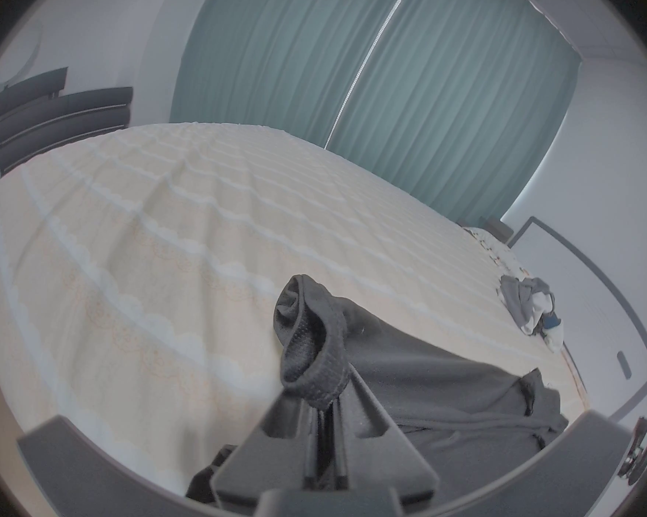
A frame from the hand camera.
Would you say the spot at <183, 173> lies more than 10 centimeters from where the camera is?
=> yes
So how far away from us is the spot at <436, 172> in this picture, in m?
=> approximately 1.335 meters
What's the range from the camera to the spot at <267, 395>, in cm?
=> approximately 9.7 centimeters
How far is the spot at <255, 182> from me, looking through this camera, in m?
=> approximately 0.308 meters
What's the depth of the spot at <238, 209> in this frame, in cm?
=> approximately 22.9 centimeters
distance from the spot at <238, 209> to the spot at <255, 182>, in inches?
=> approximately 4.1 inches
